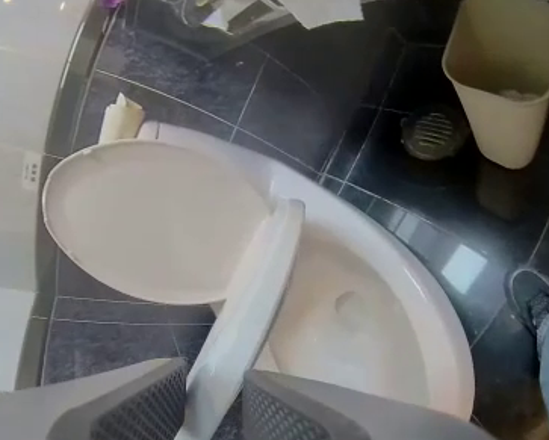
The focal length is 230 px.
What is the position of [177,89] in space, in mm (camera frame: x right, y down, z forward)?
(-230, -344, 521)

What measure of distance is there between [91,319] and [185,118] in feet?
2.223

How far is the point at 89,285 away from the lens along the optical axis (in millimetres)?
580

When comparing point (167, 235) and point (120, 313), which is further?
point (120, 313)

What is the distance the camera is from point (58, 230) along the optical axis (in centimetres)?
32.6

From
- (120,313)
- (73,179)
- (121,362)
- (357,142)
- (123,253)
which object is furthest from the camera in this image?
(357,142)

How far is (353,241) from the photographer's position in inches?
14.06

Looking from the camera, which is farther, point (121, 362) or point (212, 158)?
point (121, 362)

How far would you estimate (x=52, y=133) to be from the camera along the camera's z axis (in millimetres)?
375

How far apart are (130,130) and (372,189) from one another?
0.723 metres

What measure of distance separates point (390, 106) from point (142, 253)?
901mm

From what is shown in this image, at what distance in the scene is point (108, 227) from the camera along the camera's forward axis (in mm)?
375

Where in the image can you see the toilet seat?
[254,283]

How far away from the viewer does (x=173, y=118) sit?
54.5 centimetres

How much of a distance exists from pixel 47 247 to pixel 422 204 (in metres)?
1.106

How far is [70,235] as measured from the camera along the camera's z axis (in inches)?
13.45

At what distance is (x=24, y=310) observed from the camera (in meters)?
0.378

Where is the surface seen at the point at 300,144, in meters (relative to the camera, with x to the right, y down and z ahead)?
(0.094, -0.263, 0.807)
